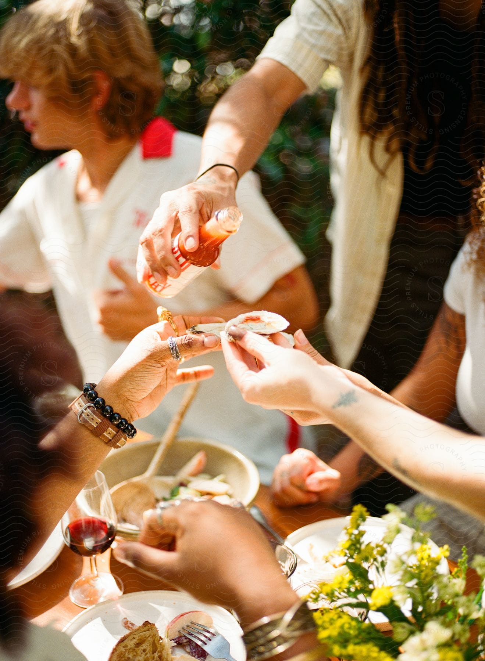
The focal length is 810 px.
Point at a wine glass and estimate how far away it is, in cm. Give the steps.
Location: (91, 541)
Opposite edges: (92, 604), (96, 470)
Apparent size = √((96 − 92)² + (604 − 470)²) = 134 px
Physical size ≈ 19.3 cm
Distance = focal length × physical size / apparent size = 810 × 19.3 / 134 = 116.7 cm
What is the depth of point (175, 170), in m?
1.739
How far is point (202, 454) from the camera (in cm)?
134.3
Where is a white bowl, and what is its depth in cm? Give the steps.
Location: (176, 459)
Opposite edges: (100, 466), (257, 469)
Apparent size = √((257 − 100)² + (469 − 466)²) = 157 px
Physical size ≈ 25.8 cm
Distance = focal length × physical size / apparent size = 810 × 25.8 / 157 = 133.1 cm
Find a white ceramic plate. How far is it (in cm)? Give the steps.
Location: (330, 540)
Opposite edges: (295, 552), (435, 545)
Apparent size = √((435 − 295)² + (552 − 545)²) = 140 px
Physical size ≈ 21.0 cm
Distance = focal length × physical size / apparent size = 810 × 21.0 / 140 = 121.5 cm
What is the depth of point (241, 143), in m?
1.410
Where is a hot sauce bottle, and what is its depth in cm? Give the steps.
Location: (201, 254)
Opposite edges: (157, 295), (238, 209)
Apparent size = √((238 − 157)² + (295 − 209)²) = 118 px
Physical size ≈ 17.6 cm
Distance = focal length × physical size / apparent size = 810 × 17.6 / 118 = 120.8 cm
